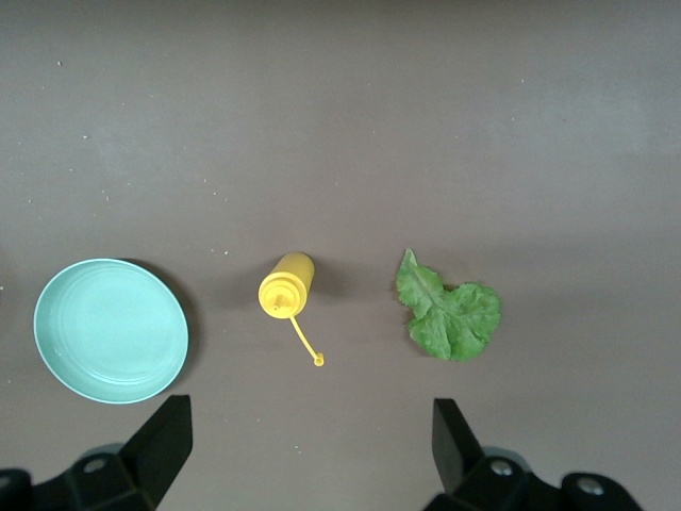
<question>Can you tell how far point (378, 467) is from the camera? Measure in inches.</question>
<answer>23.5 in.</answer>
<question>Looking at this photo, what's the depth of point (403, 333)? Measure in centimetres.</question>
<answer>55.9 cm.</answer>
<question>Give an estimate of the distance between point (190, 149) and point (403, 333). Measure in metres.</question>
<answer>0.365 m.</answer>
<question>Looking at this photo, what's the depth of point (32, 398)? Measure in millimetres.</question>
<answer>572 mm.</answer>
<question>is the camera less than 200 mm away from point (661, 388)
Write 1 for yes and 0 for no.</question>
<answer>0</answer>
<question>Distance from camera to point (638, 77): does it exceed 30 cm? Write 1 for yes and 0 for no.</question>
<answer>1</answer>
